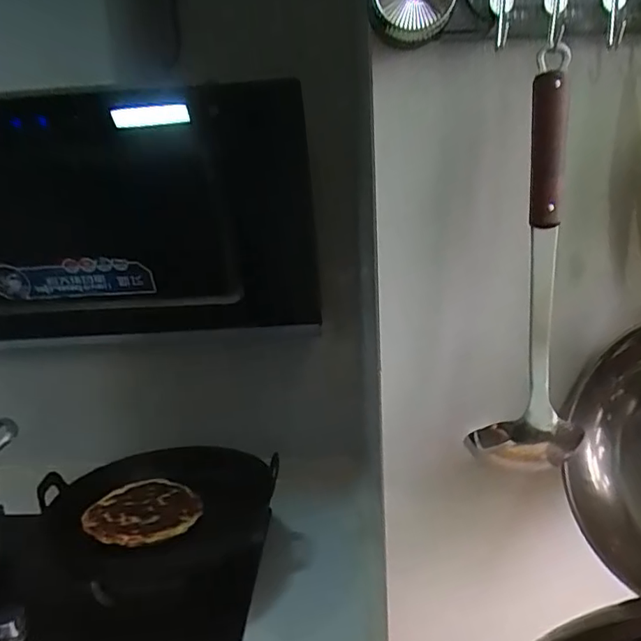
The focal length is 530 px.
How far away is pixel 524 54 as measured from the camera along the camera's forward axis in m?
0.396

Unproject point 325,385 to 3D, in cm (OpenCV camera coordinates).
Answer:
(0.9, 13.2, 107.5)

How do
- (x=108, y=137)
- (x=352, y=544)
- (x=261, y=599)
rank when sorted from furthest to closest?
(x=352, y=544)
(x=261, y=599)
(x=108, y=137)

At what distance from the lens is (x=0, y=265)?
88.6cm

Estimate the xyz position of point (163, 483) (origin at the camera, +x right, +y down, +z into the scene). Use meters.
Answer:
(-0.269, 0.279, 0.904)

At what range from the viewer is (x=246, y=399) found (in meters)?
1.091

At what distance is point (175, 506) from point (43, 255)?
0.468 metres

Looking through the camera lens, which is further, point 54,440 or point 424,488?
point 54,440

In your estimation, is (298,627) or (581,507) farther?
(298,627)

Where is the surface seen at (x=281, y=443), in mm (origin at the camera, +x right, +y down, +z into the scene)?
(-84, 266, 1144)

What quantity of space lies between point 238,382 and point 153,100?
574 mm

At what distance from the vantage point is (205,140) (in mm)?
673

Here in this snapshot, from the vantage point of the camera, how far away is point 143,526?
2.600ft

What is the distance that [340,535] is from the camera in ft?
2.901

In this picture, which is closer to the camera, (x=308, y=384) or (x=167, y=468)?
(x=167, y=468)

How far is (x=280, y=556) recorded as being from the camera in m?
0.860

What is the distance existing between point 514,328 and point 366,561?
1.677ft

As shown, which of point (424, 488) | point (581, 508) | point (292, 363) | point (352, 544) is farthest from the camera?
point (292, 363)

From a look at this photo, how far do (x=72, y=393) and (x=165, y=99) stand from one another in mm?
651

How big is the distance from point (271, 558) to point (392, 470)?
46.1 cm

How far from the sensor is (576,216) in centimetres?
48.2

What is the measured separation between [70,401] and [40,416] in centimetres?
8.2

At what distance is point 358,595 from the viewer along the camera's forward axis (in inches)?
29.48
